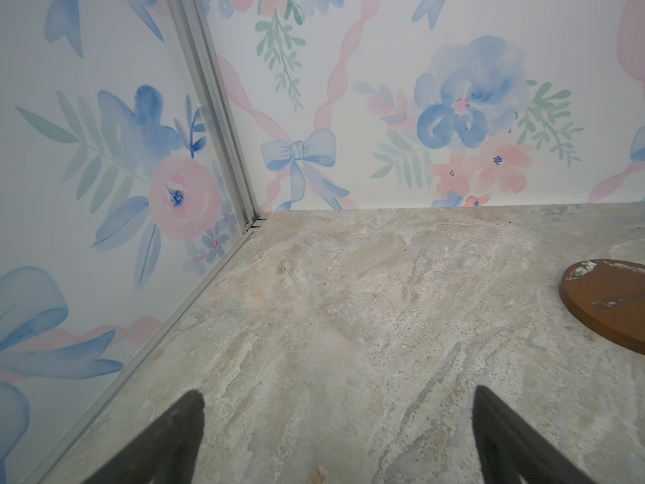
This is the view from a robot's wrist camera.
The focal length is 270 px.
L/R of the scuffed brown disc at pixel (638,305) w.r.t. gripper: Right.
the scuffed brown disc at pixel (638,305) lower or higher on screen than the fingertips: Higher.
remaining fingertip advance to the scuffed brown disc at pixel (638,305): 12.2 centimetres.
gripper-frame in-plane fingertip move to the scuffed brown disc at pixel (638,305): Right: 26.3 centimetres and down: 5.6 centimetres.
